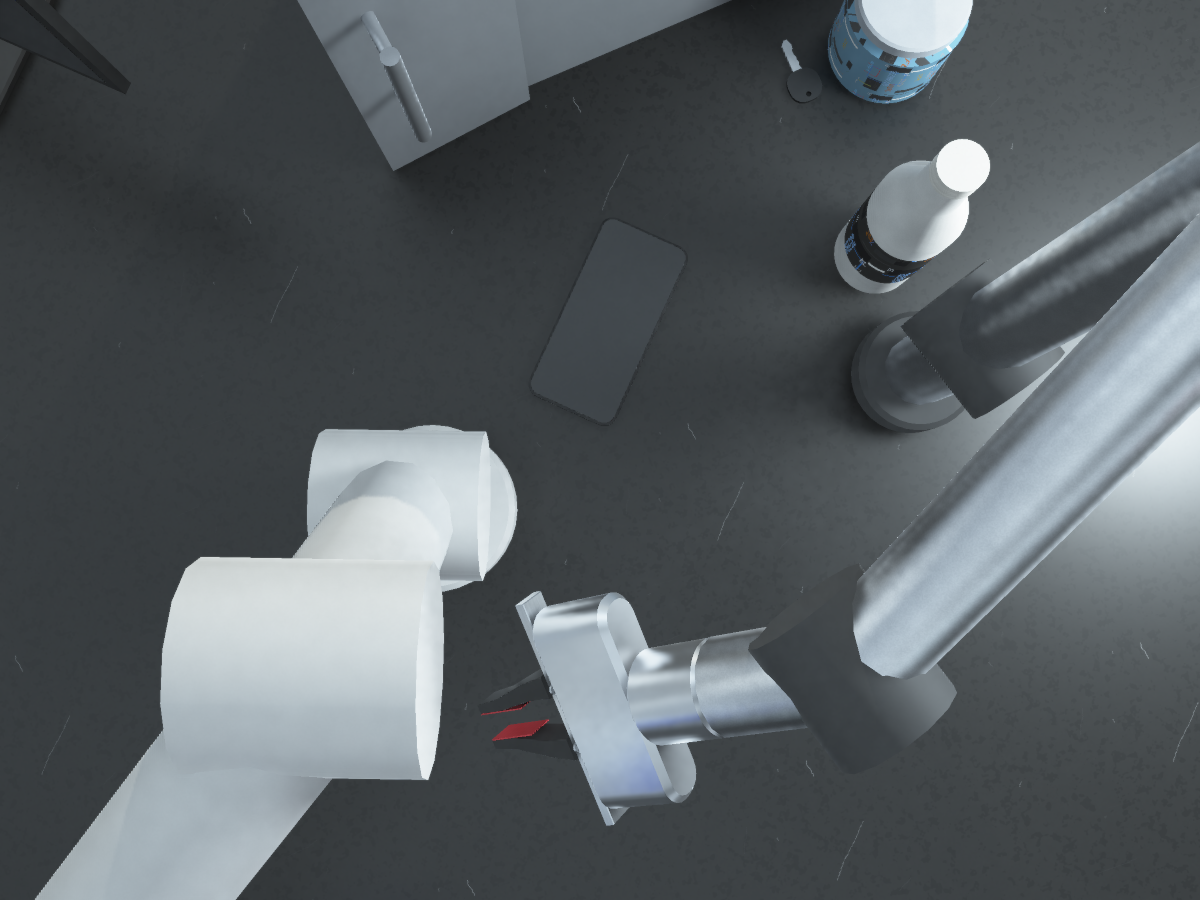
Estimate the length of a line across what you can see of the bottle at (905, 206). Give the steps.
Real span ≈ 5.8 cm
Opposite edges: (881, 181), (946, 247)
Span in pixels = √((946 - 881)² + (247 - 181)²) = 93 px
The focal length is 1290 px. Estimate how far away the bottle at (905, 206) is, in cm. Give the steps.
Depth = focal length · real span / span in pixels = 1290 · 5.8 / 93 = 80.5 cm
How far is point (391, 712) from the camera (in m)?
0.494
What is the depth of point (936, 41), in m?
0.862
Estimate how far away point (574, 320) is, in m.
0.943
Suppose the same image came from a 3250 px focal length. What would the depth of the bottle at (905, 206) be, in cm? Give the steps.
Depth = focal length · real span / span in pixels = 3250 · 5.8 / 93 = 202.7 cm
